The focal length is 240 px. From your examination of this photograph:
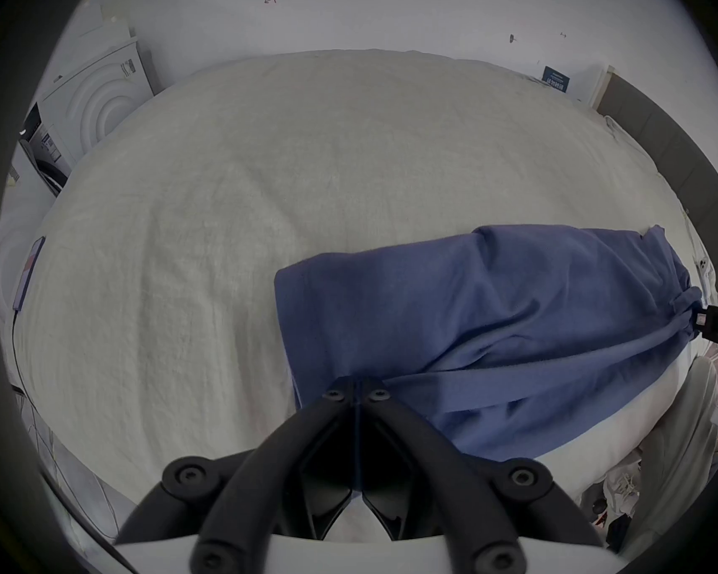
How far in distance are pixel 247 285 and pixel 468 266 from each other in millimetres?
145

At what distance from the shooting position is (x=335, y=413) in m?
0.080

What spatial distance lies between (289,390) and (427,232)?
0.141 meters

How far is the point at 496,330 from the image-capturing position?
0.134m

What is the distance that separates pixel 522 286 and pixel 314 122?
0.904 feet

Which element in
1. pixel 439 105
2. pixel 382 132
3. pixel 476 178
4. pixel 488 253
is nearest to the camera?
pixel 488 253

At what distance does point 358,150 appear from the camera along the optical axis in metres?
0.209

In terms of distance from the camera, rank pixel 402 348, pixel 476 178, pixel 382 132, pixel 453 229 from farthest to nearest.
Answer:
pixel 382 132 > pixel 476 178 > pixel 453 229 > pixel 402 348

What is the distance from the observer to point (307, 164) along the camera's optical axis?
7.82 inches

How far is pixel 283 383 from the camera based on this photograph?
0.402 ft

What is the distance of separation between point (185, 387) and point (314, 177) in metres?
0.190

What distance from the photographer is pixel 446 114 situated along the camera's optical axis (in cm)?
25.9

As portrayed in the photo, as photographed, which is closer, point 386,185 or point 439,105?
point 386,185

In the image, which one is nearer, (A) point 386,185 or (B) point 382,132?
(A) point 386,185

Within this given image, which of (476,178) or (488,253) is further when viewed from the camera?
(476,178)

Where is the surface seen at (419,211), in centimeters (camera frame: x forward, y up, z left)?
(17.7, 5.9, -4.8)

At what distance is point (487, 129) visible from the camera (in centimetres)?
24.8

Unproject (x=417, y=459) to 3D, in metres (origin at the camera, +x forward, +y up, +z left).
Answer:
(0.055, -0.049, -0.016)

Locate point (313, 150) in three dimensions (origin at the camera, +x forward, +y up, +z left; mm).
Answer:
(209, 137, 46)

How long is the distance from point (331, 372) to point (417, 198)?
0.147m

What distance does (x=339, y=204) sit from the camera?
6.98 inches

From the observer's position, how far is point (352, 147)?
0.212 metres

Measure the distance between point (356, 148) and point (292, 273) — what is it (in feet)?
0.506
